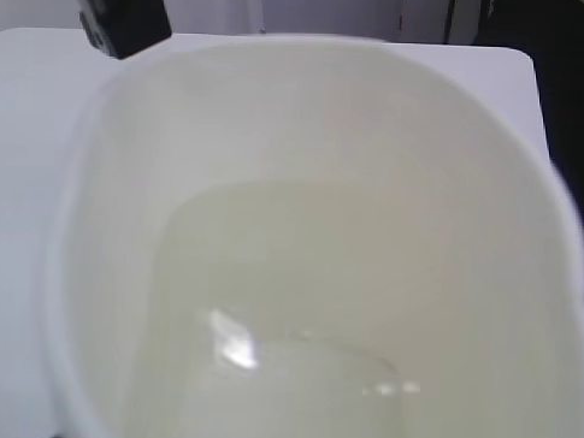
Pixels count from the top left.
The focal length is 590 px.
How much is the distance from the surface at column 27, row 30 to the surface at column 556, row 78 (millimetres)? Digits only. 961
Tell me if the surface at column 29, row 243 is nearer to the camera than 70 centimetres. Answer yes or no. yes
